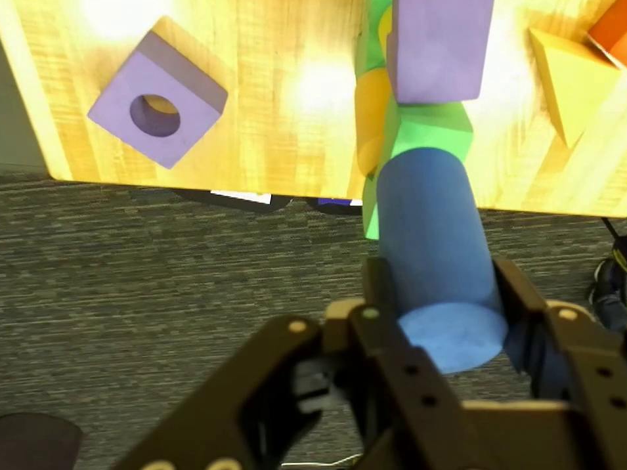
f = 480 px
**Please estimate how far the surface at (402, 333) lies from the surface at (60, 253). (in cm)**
roughly 241.8 centimetres

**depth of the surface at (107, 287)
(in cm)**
About 239.6 centimetres.

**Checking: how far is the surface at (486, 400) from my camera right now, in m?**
I'd estimate 3.136 metres.

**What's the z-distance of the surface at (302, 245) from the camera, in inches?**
About 84.2 inches.

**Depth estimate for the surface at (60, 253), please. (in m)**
That's 2.244 metres.

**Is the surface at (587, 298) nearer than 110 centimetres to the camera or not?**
nope

